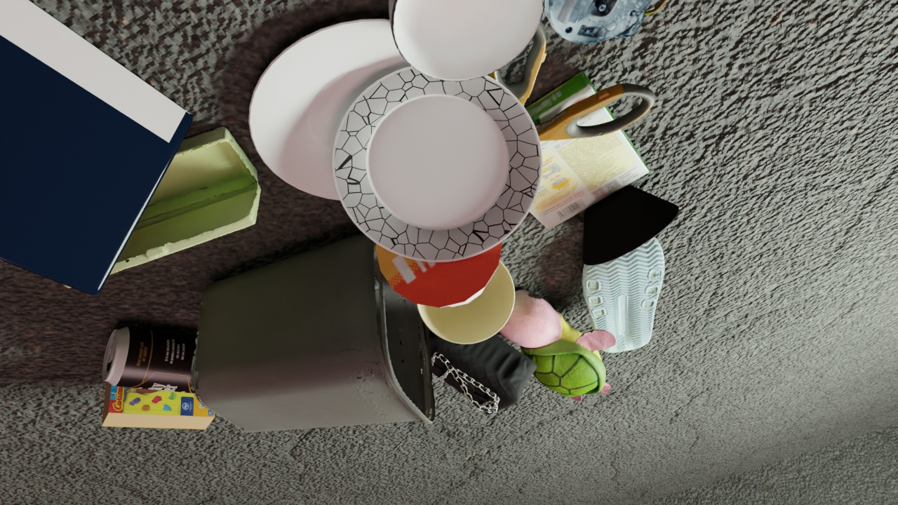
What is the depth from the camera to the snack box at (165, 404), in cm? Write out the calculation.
Opposite edges: (104, 405), (214, 416)
Physical size across the view ≈ 14.5 cm
Apparent size = √((214 - 104)² + (416 - 405)²) = 111 px
Focal length ≈ 640 px
Depth = focal length · physical size / apparent size = 640 · 14.5 / 111 = 83.6 cm
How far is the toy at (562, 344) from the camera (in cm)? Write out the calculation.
Opposite edges: (500, 331), (610, 386)
Physical size across the view ≈ 18.0 cm
Apparent size = √((610 - 500)² + (386 - 331)²) = 123 px
Depth = focal length · physical size / apparent size = 640 · 18.0 / 123 = 93.7 cm
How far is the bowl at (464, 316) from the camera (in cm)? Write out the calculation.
Opposite edges: (427, 327), (514, 282)
Physical size across the view ≈ 12.1 cm
Apparent size = √((514 - 427)² + (327 - 282)²) = 98 px
Depth = focal length · physical size / apparent size = 640 · 12.1 / 98 = 79.0 cm
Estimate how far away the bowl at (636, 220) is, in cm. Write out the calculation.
Opposite edges: (582, 261), (677, 206)
Physical size across the view ≈ 12.7 cm
Apparent size = √((677 - 582)² + (261 - 206)²) = 110 px
Depth = focal length · physical size / apparent size = 640 · 12.7 / 110 = 73.9 cm
